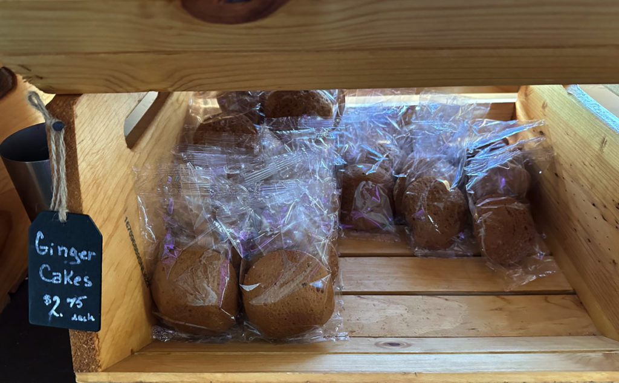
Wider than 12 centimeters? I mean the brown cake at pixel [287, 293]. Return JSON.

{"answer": false}

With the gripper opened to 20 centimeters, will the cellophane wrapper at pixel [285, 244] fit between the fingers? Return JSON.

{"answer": true}

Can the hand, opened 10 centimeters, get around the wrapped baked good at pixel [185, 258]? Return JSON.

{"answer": true}

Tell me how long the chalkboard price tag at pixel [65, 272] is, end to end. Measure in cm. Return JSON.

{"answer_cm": 8.7}

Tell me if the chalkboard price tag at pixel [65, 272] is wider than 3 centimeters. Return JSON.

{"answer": true}

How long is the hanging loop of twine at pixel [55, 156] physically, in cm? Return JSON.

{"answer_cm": 9.4}

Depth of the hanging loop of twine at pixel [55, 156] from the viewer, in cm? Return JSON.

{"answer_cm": 45.6}

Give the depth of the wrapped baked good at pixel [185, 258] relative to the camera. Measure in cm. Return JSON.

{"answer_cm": 57.2}

